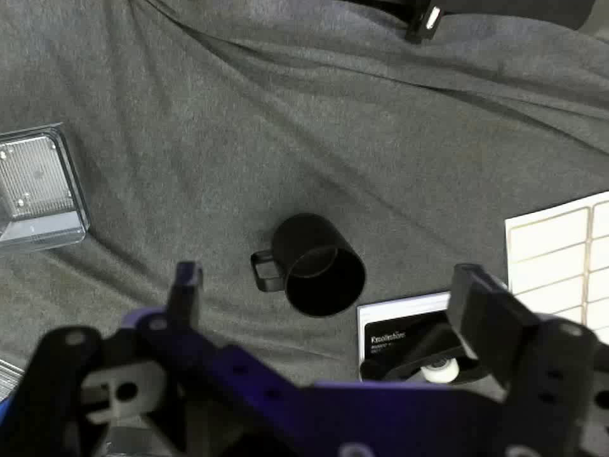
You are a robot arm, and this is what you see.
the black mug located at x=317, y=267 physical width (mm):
114
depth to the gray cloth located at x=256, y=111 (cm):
48.6
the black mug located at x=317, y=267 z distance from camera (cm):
52.8
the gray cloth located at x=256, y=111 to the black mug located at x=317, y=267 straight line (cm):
18.5
